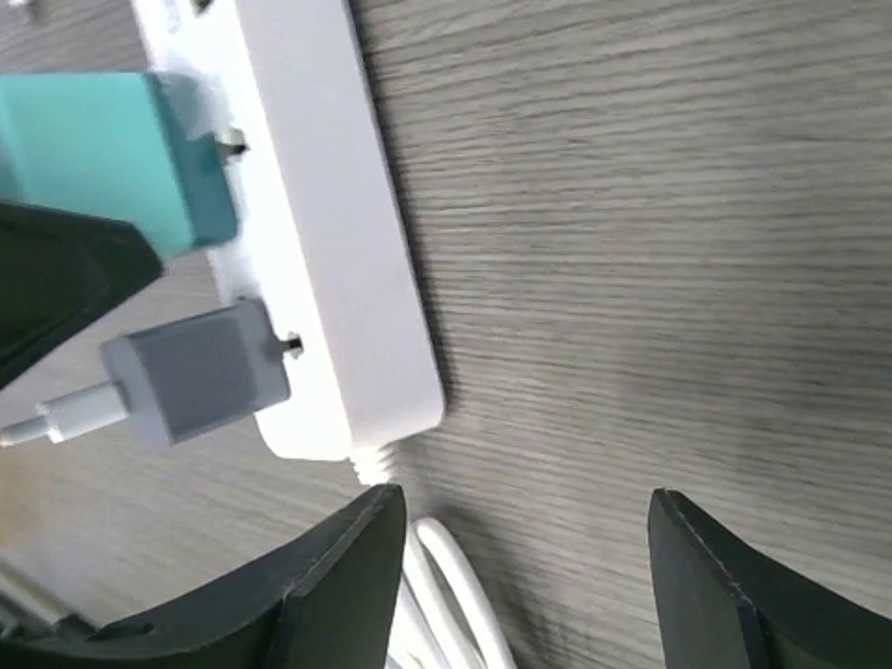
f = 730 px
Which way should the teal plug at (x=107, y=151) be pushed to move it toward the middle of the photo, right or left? right
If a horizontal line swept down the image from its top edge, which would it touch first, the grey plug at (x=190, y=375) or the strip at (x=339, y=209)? the strip
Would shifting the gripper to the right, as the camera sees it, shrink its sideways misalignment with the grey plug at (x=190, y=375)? no
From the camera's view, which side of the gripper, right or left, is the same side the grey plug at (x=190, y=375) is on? left
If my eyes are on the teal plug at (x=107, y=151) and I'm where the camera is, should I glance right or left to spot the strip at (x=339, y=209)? right
